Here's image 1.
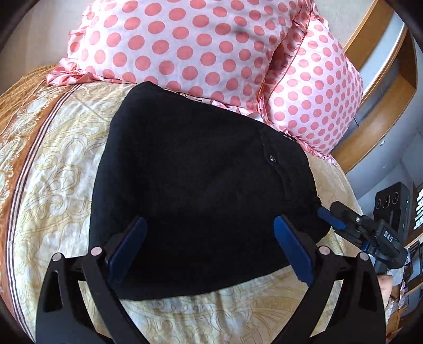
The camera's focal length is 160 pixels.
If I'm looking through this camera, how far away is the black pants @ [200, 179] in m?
About 0.149 metres.
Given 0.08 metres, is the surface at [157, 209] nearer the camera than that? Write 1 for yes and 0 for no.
0
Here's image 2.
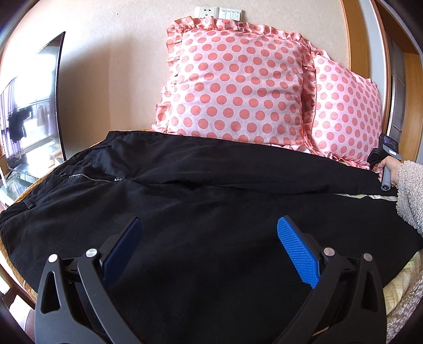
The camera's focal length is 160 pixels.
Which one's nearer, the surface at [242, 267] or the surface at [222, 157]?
The surface at [242, 267].
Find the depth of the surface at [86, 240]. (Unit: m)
About 0.114 metres.
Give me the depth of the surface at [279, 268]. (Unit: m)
About 0.117 metres.
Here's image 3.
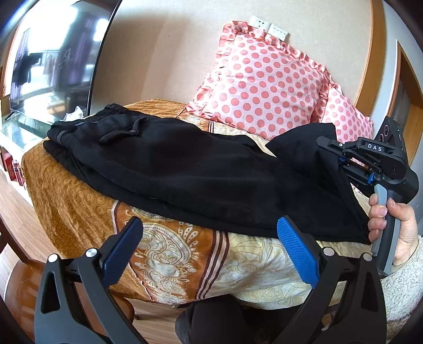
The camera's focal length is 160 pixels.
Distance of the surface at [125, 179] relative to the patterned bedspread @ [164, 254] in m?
About 0.080 metres.
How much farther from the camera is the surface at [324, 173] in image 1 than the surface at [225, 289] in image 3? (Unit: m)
0.234 metres.
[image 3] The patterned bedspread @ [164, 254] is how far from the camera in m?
About 0.140 metres.
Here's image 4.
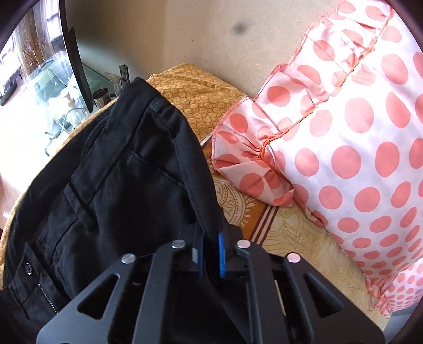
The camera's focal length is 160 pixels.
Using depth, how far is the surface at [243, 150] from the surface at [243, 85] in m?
About 0.122 metres.
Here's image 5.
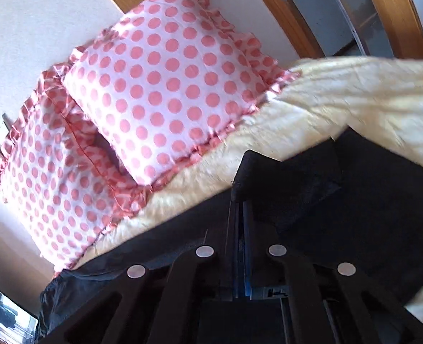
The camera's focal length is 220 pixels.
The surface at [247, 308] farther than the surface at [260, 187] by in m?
About 0.025 metres.
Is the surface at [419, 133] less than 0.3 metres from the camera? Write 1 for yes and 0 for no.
1
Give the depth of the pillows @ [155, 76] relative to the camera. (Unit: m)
About 0.396 metres.
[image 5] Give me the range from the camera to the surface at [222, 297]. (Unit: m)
About 0.072 metres.
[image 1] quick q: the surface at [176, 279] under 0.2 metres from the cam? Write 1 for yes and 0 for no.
1
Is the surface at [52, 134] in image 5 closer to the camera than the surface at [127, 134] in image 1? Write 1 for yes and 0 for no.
0
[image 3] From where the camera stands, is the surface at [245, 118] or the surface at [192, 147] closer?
The surface at [192, 147].
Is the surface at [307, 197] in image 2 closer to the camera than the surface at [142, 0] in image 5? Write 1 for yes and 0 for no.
1
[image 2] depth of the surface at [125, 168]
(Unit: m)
About 0.240 metres.
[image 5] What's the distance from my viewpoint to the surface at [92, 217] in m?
About 0.495 metres.
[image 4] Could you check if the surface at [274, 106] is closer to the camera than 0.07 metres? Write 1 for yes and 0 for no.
0
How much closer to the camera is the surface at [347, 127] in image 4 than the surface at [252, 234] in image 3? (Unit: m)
0.067 metres.
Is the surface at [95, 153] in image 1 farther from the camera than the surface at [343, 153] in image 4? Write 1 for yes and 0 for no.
1
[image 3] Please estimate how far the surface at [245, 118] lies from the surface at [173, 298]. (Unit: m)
About 0.536 metres.
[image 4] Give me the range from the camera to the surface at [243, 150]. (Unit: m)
About 0.173 metres.
